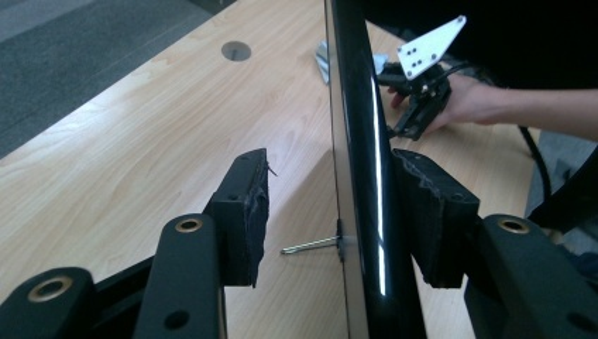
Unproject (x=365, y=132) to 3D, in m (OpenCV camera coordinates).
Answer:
(0.022, -0.012, 0.100)

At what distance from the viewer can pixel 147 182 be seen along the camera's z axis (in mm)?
374

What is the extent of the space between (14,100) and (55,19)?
0.481 m

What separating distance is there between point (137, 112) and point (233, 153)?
146 millimetres

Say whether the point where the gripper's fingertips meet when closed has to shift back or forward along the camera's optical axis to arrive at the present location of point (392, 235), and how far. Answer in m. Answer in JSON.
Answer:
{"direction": "back", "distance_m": 0.029}

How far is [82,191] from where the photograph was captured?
0.355m

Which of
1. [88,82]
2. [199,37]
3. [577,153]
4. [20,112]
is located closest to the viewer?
[199,37]

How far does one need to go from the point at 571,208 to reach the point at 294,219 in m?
0.485

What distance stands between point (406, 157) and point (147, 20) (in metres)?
1.718

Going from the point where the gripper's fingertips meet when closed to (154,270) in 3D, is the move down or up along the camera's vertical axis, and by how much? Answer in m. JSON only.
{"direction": "down", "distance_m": 0.017}

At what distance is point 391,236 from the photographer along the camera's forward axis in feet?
0.271

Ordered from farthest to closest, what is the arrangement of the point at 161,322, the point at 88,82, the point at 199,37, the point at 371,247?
1. the point at 88,82
2. the point at 199,37
3. the point at 371,247
4. the point at 161,322

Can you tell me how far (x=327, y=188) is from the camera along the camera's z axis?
414 millimetres

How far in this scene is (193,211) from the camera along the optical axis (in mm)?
367

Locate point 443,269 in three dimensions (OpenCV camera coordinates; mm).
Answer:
(37, 26, 79)

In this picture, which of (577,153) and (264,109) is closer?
(264,109)

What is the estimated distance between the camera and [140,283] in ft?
0.223

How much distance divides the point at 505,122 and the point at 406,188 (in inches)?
17.72

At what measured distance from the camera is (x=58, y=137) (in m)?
0.384

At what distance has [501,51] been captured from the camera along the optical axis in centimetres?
66.7

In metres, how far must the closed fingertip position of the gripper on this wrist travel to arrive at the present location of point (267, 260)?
0.267

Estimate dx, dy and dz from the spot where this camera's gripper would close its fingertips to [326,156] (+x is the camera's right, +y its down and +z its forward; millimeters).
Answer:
(29, -22, 328)

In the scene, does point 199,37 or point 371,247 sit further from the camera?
point 199,37

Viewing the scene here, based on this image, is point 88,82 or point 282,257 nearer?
point 282,257

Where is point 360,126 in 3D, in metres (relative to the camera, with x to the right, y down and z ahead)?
(0.020, -0.014, 0.102)

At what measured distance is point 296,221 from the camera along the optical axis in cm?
38.4

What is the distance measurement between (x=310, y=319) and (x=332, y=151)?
0.223 meters
